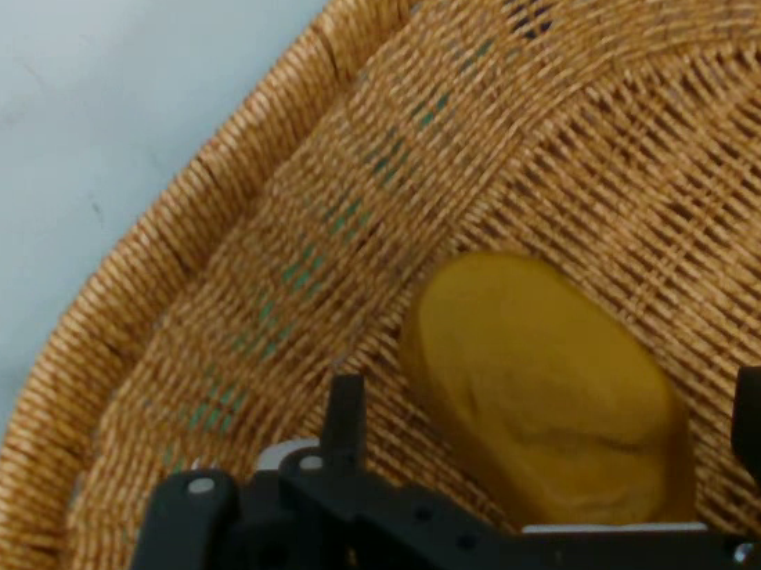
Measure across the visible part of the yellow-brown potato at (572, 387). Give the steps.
Real span: about 5.2 cm
Endpoints: (474, 474), (631, 336)
Span in pixels = sqrt((631 - 474)^2 + (474 - 336)^2) = 209 px
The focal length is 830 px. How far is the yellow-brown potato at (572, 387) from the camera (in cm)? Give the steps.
Distance = focal length * real span / span in pixels = 830 * 5.2 / 209 = 20.7 cm
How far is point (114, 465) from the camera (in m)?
0.220
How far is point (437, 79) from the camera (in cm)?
24.8
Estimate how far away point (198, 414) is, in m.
0.235
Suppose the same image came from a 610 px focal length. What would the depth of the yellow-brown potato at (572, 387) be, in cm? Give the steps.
Distance = focal length * real span / span in pixels = 610 * 5.2 / 209 = 15.2 cm
